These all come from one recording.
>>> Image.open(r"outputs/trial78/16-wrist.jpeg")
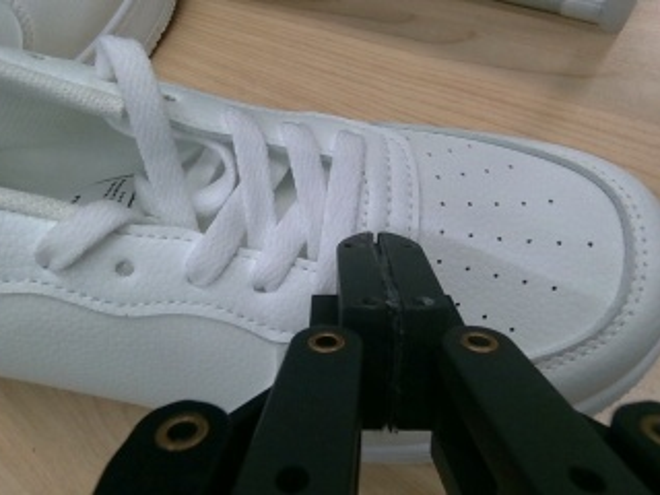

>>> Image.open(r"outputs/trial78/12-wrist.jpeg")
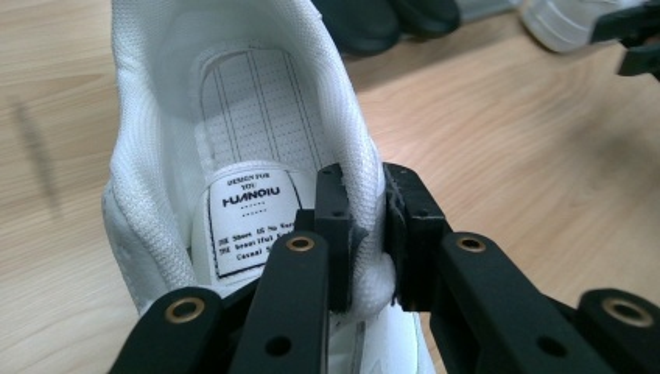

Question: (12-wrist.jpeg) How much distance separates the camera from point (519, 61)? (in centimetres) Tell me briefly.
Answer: 41.4 centimeters, roughly.

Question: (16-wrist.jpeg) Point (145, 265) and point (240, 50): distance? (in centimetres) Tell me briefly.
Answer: 17.7 centimeters

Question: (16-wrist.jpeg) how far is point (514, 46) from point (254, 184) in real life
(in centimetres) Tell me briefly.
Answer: About 15.9 centimeters.

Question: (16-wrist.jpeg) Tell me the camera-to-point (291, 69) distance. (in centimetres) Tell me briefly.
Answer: About 23.1 centimeters.

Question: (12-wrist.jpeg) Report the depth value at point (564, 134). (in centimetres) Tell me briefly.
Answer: 37.8 centimeters or so.

